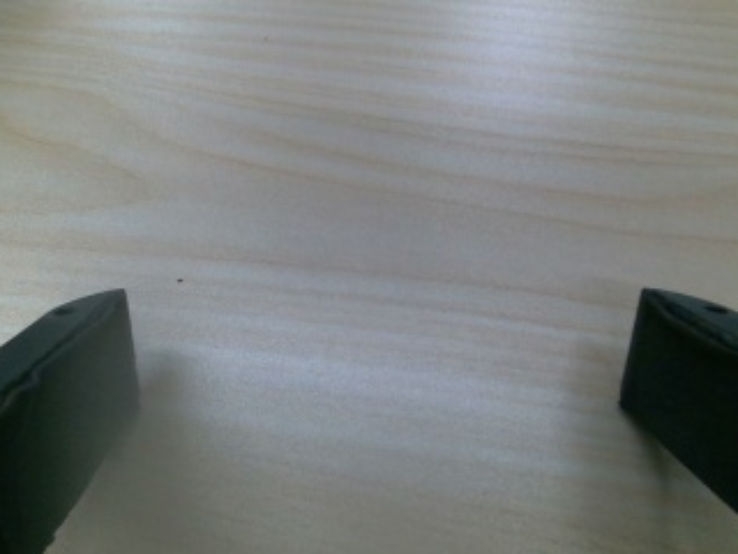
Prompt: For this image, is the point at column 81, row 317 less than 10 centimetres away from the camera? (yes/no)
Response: Yes

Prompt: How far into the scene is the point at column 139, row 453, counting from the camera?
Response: 9.1 centimetres

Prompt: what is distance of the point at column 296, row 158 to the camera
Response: 12.4 centimetres

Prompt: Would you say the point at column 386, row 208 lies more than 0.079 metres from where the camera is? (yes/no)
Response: Yes

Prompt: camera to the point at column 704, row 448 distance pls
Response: 7.6 centimetres

